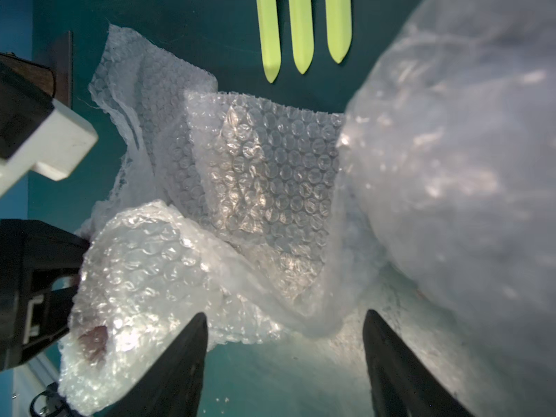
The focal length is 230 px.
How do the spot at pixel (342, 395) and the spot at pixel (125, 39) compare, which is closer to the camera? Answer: spot at pixel (342, 395)
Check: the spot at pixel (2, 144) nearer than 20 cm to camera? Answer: yes
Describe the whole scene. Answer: Sheets and bundles of clear bubble wrap lie on a dark green surface, with a large blurry mass of clear plastic on the right. Three yellow-green pointed strips are at the top, and black and white gripper-like parts are on the left, with one black part next to a bubble-wrapped bundle. Two dark fingers of the camera's own gripper reach in from the bottom.
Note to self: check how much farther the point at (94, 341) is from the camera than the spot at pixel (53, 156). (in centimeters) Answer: 4
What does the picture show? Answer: It shows clear bubble wrap on a dark green surface, with three yellow-green pointed strips at the top, black and white mechanical parts on the left and two dark gripper fingers at the bottom.
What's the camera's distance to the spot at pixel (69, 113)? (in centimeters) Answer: 11
